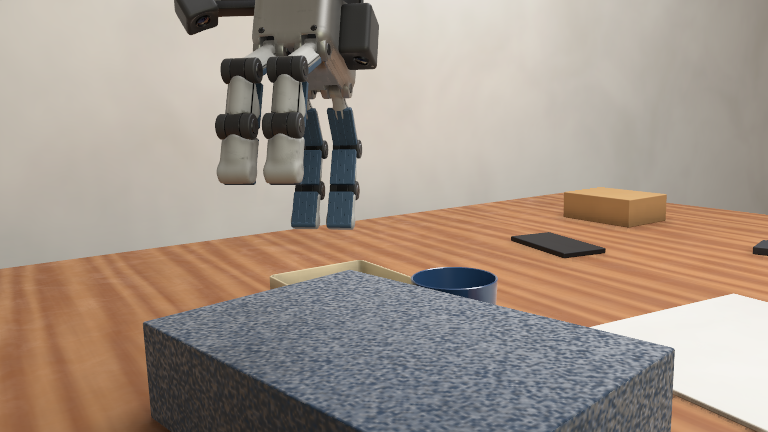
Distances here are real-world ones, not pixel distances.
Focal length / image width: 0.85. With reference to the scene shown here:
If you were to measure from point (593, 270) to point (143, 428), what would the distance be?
0.732 m

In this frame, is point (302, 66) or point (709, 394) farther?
point (709, 394)

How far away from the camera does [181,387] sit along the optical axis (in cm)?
52.6

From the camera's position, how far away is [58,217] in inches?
53.24

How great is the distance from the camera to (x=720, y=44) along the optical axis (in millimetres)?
2569

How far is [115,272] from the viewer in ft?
3.659

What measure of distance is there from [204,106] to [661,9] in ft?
5.631

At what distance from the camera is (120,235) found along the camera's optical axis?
56.06 inches

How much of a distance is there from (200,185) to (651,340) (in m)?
1.086

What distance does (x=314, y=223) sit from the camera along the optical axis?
495 mm

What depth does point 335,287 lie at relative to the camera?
0.657 metres

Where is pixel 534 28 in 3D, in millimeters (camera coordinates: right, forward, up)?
(465, 2016, 579)

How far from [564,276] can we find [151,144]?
932 millimetres

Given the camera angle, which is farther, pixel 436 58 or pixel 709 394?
pixel 436 58

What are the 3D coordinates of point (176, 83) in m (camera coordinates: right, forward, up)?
(-0.461, 1.449, 0.294)

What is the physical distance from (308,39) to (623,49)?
6.848ft

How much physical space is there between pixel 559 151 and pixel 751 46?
3.905ft

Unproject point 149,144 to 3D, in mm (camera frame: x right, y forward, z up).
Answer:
(-515, 1433, 157)

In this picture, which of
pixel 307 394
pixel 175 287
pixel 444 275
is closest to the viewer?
pixel 307 394

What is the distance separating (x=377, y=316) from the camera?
56.3 centimetres

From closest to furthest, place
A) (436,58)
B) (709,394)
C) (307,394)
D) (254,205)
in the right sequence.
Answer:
(307,394) → (709,394) → (254,205) → (436,58)

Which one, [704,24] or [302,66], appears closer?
[302,66]

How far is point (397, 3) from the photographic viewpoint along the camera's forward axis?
1735 millimetres
